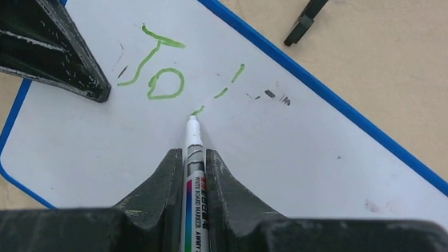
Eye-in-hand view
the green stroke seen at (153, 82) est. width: 22mm
